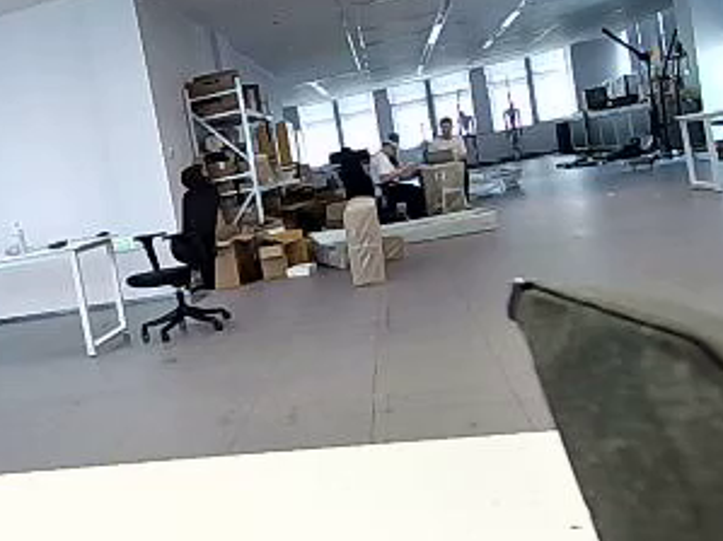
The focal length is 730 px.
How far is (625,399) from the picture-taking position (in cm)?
7.8

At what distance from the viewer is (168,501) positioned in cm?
51.8

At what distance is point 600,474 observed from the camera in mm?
84

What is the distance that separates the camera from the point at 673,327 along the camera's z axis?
72 mm

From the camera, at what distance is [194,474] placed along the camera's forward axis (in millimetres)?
564

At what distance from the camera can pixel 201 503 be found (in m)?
0.51

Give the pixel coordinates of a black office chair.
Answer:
(165, 278)

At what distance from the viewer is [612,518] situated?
8.2 centimetres
